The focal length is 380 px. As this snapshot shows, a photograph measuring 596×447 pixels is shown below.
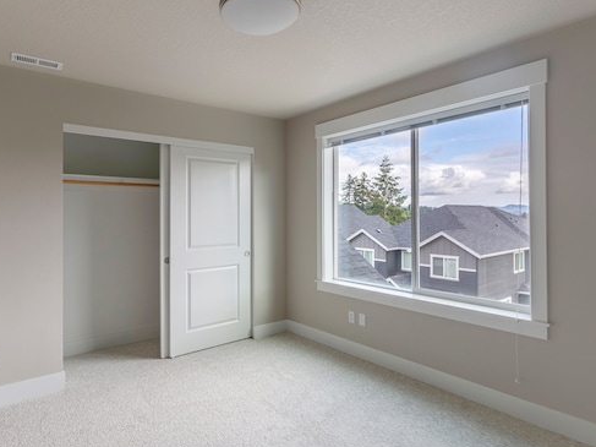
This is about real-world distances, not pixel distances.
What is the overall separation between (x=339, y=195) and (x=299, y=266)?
3.17 feet

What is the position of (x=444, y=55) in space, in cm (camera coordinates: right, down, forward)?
(105, -121, 274)

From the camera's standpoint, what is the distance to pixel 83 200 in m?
3.76

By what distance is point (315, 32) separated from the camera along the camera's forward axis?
2314mm

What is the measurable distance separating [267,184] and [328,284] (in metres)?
1.35

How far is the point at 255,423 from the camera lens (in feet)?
8.27

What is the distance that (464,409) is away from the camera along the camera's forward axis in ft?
8.97

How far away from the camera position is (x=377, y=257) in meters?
3.70

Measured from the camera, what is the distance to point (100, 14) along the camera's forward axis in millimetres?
2001

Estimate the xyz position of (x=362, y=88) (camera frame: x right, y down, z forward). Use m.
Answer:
(0.58, -1.23, 3.43)

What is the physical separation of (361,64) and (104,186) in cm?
286

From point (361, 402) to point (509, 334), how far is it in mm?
1129

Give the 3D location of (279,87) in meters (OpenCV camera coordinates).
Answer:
(-0.17, -1.22, 3.32)

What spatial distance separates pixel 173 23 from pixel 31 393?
9.43ft

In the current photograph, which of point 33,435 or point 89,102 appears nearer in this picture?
point 33,435

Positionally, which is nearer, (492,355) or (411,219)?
(492,355)

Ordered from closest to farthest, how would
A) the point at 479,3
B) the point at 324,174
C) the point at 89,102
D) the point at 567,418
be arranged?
the point at 479,3, the point at 567,418, the point at 89,102, the point at 324,174

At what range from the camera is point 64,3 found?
6.17 ft

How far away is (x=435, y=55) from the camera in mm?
2741

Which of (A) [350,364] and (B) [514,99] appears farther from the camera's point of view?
(A) [350,364]

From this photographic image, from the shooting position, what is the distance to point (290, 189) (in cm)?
448

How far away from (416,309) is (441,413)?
0.78m

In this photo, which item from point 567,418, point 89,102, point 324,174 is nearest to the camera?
point 567,418
